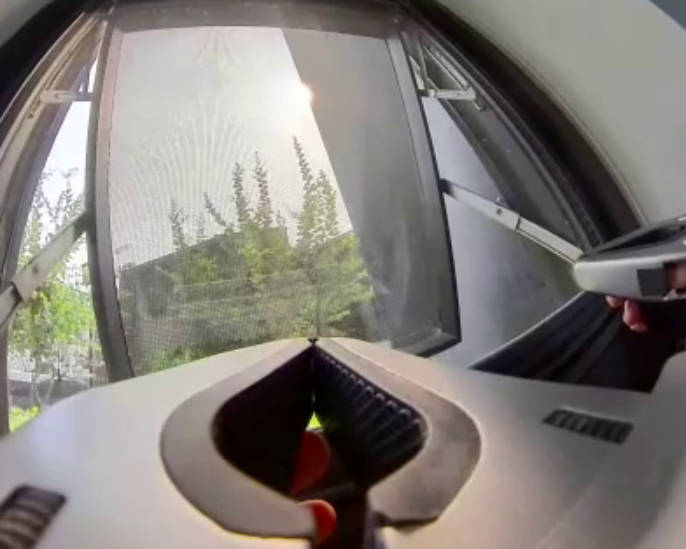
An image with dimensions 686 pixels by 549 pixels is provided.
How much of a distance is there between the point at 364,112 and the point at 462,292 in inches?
19.00

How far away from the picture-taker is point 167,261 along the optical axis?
1.332ft

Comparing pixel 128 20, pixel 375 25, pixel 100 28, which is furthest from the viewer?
pixel 375 25

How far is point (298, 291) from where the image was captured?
50.8 centimetres

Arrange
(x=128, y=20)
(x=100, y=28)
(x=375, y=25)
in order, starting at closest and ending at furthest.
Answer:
(x=100, y=28)
(x=128, y=20)
(x=375, y=25)

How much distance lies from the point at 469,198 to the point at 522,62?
280mm

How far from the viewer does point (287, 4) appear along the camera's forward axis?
0.369 metres

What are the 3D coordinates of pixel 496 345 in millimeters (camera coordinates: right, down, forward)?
(366, 183, 615)

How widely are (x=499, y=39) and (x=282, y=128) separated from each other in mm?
472

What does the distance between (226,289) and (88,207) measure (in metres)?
0.276

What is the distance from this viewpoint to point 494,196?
452 millimetres

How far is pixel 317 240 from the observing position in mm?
512

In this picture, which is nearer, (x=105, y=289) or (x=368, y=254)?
(x=105, y=289)

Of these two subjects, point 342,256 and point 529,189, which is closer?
point 529,189

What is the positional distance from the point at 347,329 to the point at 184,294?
1.045ft

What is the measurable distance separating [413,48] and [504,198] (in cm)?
42.1

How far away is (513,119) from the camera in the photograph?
1.099ft

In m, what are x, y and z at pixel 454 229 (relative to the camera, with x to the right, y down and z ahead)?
(0.245, -0.091, 0.561)

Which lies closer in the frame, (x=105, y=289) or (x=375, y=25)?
(x=105, y=289)

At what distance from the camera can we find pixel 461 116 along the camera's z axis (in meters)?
0.458

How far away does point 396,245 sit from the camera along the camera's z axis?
1.918ft

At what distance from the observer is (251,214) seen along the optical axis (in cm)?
45.5

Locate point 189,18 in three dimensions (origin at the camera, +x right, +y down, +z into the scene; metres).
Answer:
(-0.316, -0.511, 0.327)
